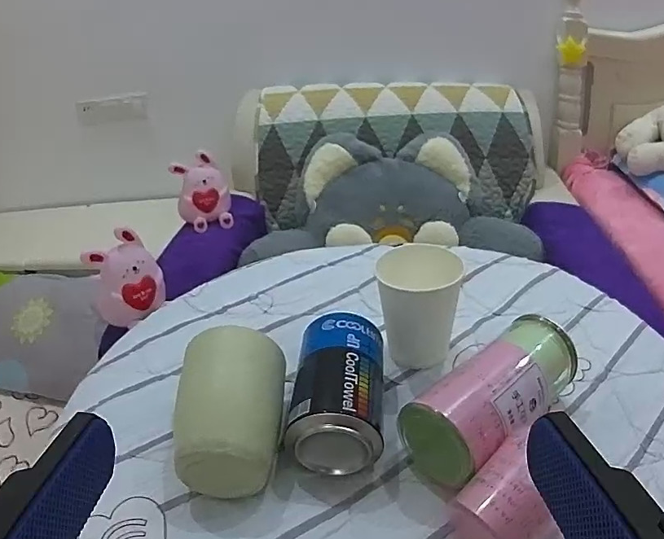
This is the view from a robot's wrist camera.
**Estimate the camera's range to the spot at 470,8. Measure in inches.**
The spot at 470,8 sits about 43.4 inches away.

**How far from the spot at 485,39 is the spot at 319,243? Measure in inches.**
They're about 26.9 inches apart.

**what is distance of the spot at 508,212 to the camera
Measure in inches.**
It's about 43.2 inches away.

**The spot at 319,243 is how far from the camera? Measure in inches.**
It's about 40.8 inches away.

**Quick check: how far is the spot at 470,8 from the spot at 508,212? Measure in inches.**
Just about 20.6 inches.

